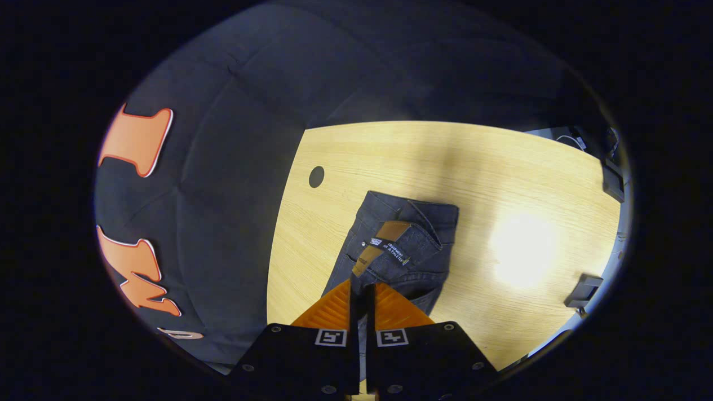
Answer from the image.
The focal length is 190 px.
[request] Work out which of point (433, 154) and point (401, 93) is closer to the camera.
[reply] point (433, 154)
[request] Work out which of point (307, 305) and point (376, 182) is closer to the camera.
[reply] point (376, 182)
[request] Work out which of point (363, 82) and point (500, 164) is closer to the camera.
[reply] point (500, 164)
[request] Checking: how far is point (305, 130) from my camera right now? No need to be exact.
[reply] 52 cm
[request] I'm wondering how far point (500, 164) is from point (376, 182). No need to be exact.
[reply] 22 cm
[request] I need the actual distance from point (307, 305) to point (433, 154), not the on-screen one. No need to be exact.
[reply] 48 cm
